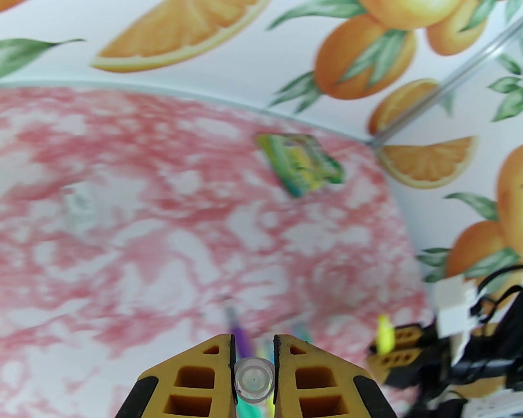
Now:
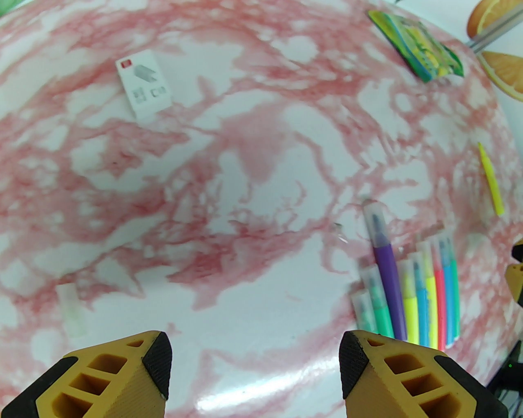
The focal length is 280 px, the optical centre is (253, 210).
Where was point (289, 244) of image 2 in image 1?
[168, 324]
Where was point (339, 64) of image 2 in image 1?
[217, 193]
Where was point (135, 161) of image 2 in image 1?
[73, 262]
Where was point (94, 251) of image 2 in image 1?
[48, 315]
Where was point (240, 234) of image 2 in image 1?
[136, 315]
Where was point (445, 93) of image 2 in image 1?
[319, 202]
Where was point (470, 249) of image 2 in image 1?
[332, 328]
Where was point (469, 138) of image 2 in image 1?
[339, 238]
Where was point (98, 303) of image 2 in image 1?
[51, 348]
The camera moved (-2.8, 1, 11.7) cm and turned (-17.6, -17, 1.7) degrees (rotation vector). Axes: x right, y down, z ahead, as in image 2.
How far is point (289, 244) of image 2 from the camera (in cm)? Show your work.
Same point in image 1: (168, 324)
Lens distortion: too large to triangulate
Estimated depth ≈ 19.7 cm
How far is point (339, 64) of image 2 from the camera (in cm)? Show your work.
Same point in image 1: (217, 193)
Lens distortion: too large to triangulate
Estimated depth ≈ 24.6 cm
